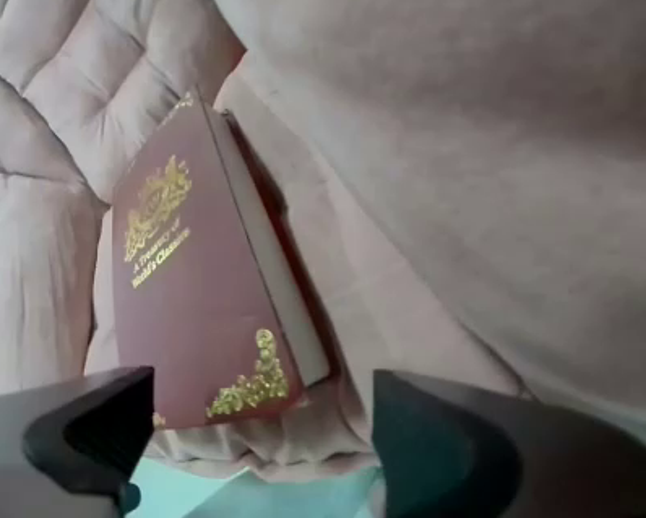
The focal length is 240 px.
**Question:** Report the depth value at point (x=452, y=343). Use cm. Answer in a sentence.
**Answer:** I'd estimate 9.0 cm.

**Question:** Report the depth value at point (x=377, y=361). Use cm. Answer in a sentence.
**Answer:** I'd estimate 10.8 cm.

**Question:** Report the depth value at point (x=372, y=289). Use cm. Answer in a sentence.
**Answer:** I'd estimate 11.0 cm.

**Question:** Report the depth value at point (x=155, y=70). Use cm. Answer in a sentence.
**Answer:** I'd estimate 21.4 cm.

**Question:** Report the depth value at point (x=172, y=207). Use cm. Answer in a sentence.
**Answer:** I'd estimate 15.0 cm.

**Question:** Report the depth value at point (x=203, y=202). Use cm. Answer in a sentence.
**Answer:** I'd estimate 13.6 cm.

